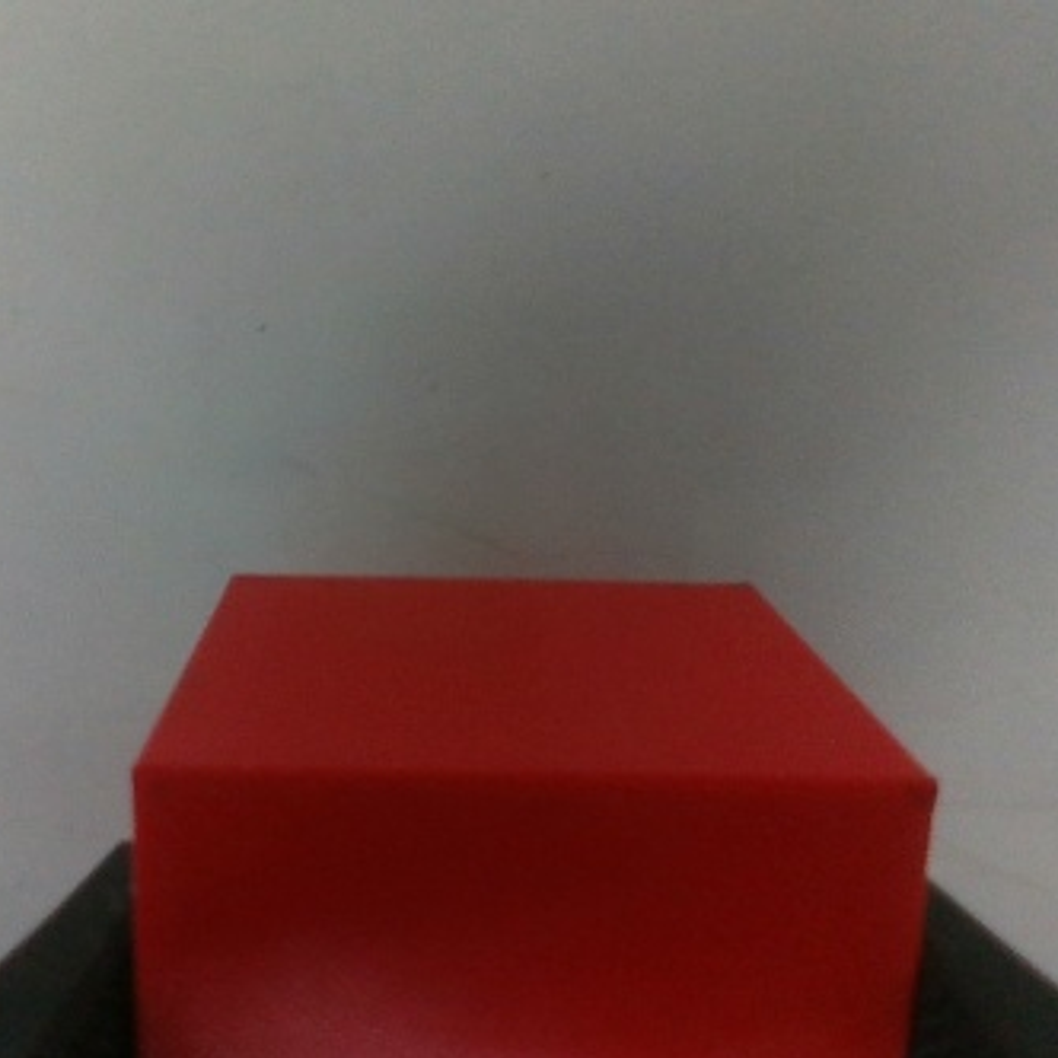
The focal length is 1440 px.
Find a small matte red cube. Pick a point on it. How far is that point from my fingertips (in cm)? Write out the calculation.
Where the fingertips would meet: at (485, 969), depth: about 11.9 cm
Small matte red cube: at (521, 862), depth: about 9.1 cm
Forward = object depth - fingertip depth = 9.1 - 11.9 = -2.8 cm
Right of the fingertips: about 0.1 cm
Down from the fingertips: about -1.4 cm
Total distance = sqrt(forward^2 + right^2 + down^2) = sqrt((-2.8)^2 + 0.1^2 + (-1.4)^2) = 3.1 cm
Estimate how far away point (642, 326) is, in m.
0.158
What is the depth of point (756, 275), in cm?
15.7
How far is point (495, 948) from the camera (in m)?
0.092
